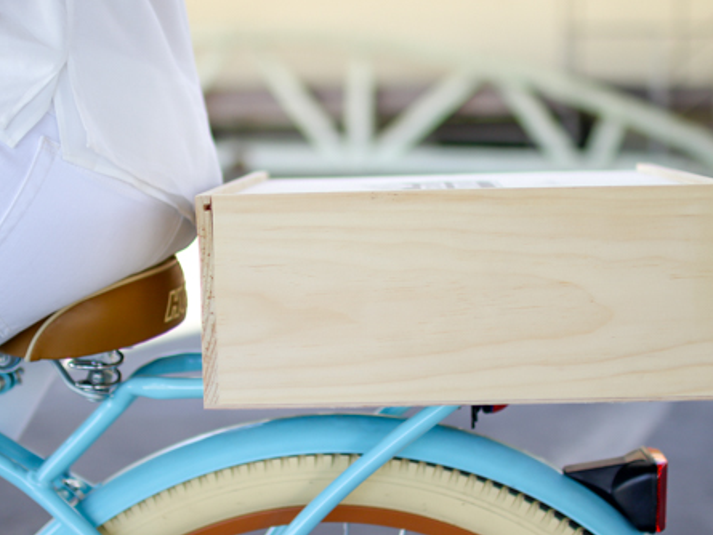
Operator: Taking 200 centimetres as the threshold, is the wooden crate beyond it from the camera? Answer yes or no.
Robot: No.
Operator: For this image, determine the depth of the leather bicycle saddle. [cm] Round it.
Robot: 109 centimetres.
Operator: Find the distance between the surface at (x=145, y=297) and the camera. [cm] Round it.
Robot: 112 centimetres.
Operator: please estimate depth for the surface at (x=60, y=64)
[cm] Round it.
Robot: 100 centimetres.
